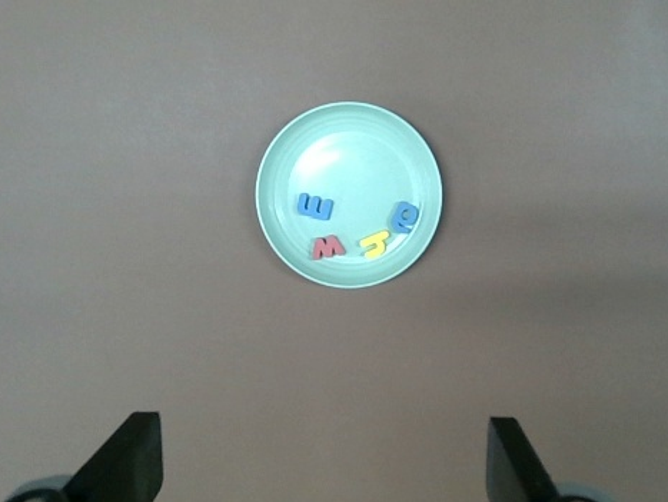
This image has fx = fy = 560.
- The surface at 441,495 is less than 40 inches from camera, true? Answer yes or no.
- yes
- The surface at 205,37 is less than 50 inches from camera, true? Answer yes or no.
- yes
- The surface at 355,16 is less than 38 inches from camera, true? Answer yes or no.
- yes
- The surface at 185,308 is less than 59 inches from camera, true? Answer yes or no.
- yes
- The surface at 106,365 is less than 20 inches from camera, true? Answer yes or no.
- no
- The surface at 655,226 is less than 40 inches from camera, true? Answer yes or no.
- yes
